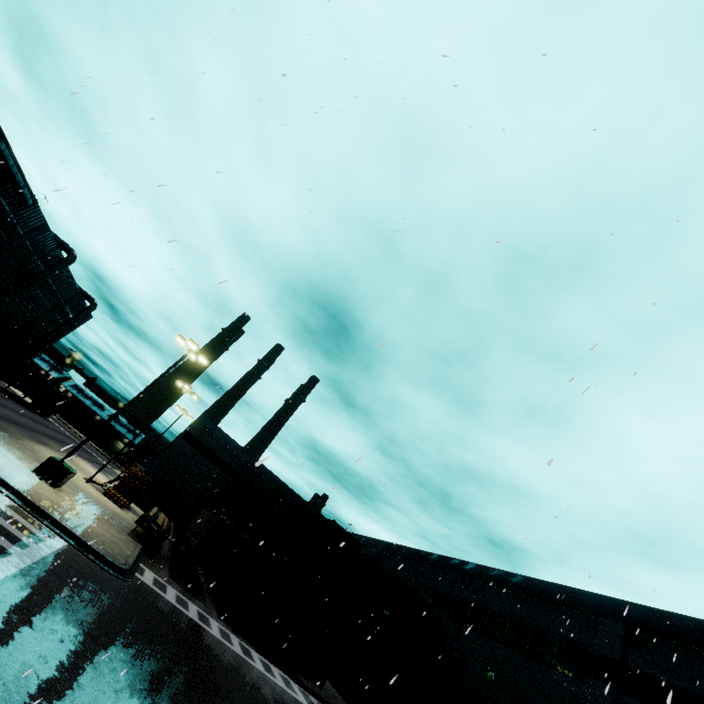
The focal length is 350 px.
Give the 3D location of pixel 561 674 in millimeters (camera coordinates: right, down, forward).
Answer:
(9581, 14761, 16094)

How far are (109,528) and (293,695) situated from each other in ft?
41.3

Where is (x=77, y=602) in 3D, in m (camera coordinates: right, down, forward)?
(-7.68, 7.00, 9.84)

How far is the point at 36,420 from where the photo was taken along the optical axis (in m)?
43.0

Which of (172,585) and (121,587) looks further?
(172,585)

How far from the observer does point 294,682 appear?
19.4 meters

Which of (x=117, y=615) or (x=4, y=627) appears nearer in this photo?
(x=4, y=627)

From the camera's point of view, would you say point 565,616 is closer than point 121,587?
No

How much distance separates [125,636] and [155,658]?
1.08 m

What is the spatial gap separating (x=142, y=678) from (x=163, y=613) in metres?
6.31

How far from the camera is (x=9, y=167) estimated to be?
29.6m

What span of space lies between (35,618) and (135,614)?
523cm

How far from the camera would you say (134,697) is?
7.84 m

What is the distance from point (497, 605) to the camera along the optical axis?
20875mm

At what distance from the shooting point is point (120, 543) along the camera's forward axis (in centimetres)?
1762

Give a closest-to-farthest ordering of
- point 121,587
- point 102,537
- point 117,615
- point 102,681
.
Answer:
point 102,681 < point 117,615 < point 121,587 < point 102,537

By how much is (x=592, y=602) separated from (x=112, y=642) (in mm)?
20019

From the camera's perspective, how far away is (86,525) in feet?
53.1

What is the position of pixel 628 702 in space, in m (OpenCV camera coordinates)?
(10.85, 13.74, 13.80)

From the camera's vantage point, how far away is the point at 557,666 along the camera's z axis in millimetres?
16578

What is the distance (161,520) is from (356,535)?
74.2ft

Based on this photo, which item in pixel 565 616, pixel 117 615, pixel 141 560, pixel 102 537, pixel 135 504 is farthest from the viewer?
pixel 135 504

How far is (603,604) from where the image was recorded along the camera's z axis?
16.6 meters
